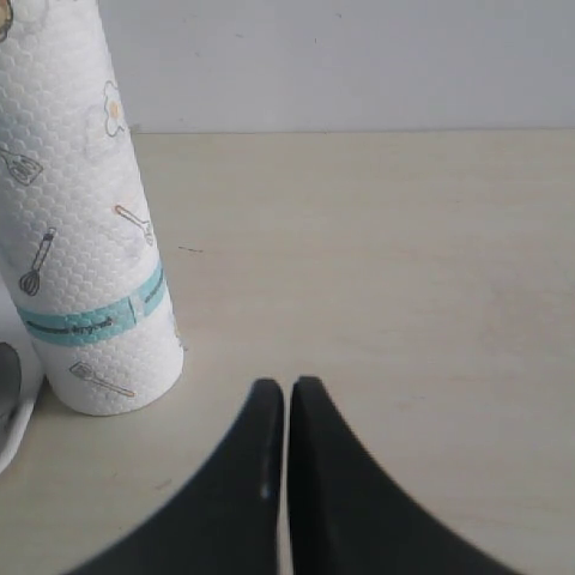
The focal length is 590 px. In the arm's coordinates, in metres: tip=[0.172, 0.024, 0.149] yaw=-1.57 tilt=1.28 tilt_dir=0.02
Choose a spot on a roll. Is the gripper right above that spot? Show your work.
Roll: at (67, 215)
Where the gripper would land: below the picture
Offset right in the picture ≈ -0.102 m
Offset up in the picture ≈ 0.152 m
Picture right, in the arm's axes = (cos(yaw), sin(yaw)) = (cos(-1.57), sin(-1.57)) = (0.001, -1.000)
Picture up, in the arm's axes = (-sin(yaw), cos(yaw)) = (1.000, 0.001)
Move = offset right × picture right + offset up × picture up = -0.102 × (0.001, -1.000) + 0.152 × (1.000, 0.001) = (0.152, 0.102) m
New position = tip + move = (0.172, 0.024) + (0.152, 0.102) = (0.324, 0.126) m
Length of the move = √(0.152² + 0.102²) = 0.183 m
Lined up (within 0.02 m)? 0.183 ≥ 0.02, so no
